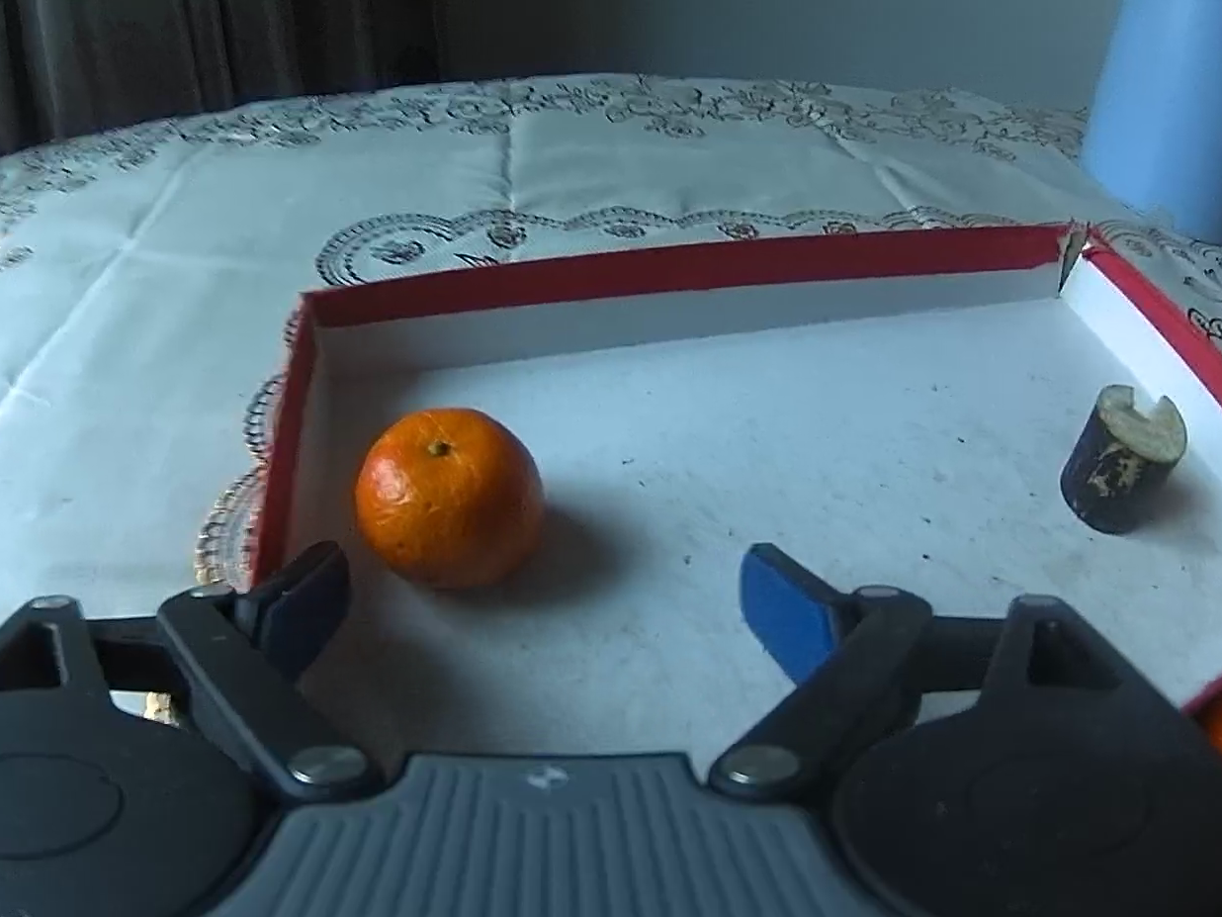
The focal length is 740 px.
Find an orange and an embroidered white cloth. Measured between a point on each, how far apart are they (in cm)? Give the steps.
Orange: pixel (448, 495), depth ≈ 15.5 cm
Embroidered white cloth: pixel (20, 405), depth ≈ 23.1 cm
Offset across the image ≈ 18.2 cm
Depth offset = 23.1 - 15.5 = 7.6 cm
Total distance = √(offset across the image² + depth offset²) = √(18.2² + 7.6²) = 19.7 cm
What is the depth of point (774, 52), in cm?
98.1
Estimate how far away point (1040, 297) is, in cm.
26.9
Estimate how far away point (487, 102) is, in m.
0.467
